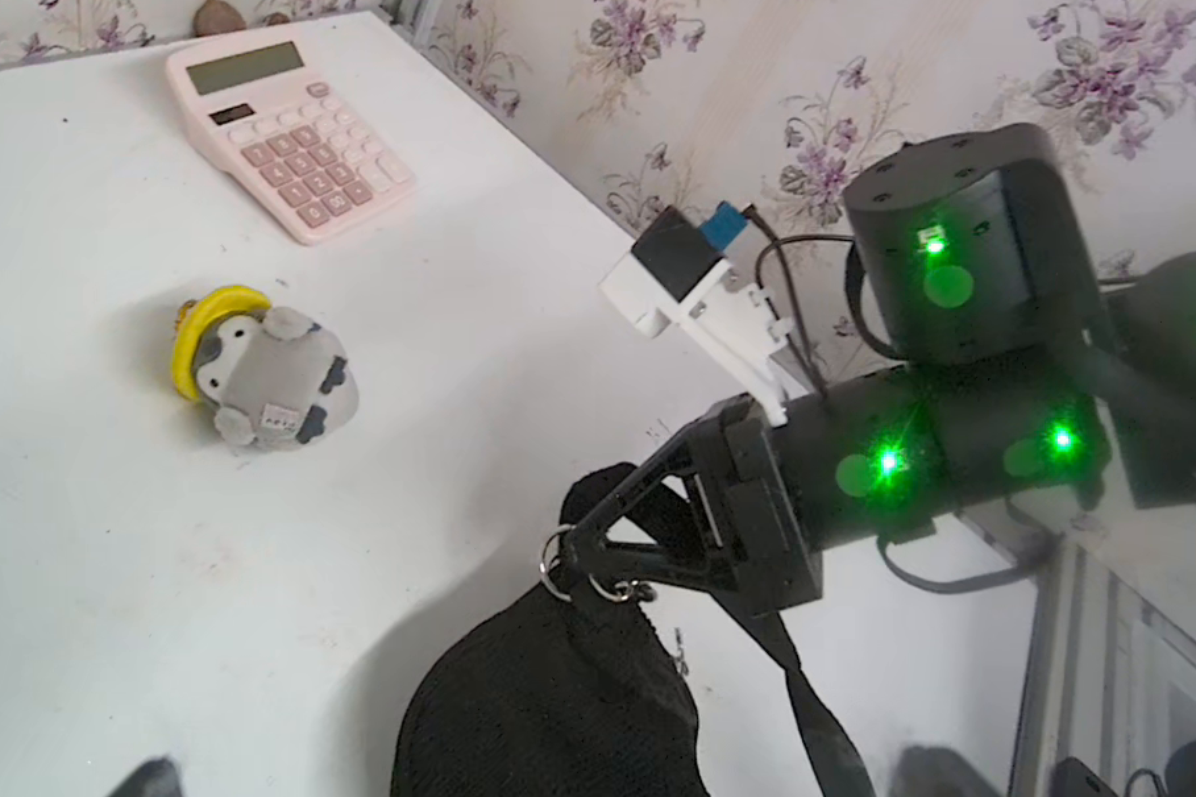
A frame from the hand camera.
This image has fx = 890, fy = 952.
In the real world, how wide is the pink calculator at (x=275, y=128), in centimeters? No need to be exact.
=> For the pink calculator at (x=275, y=128), the width is 15 cm.
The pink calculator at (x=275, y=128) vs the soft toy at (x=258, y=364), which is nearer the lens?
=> In the depth comparison of the pink calculator at (x=275, y=128) and the soft toy at (x=258, y=364), the closer one is the soft toy.
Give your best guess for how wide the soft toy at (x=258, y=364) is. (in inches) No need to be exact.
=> A gripper closing on the soft toy at (x=258, y=364) needs an opening of about 3 in.
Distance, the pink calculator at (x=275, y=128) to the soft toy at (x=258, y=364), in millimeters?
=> As the crow flies, the pink calculator at (x=275, y=128) to the soft toy at (x=258, y=364) is 226 mm.
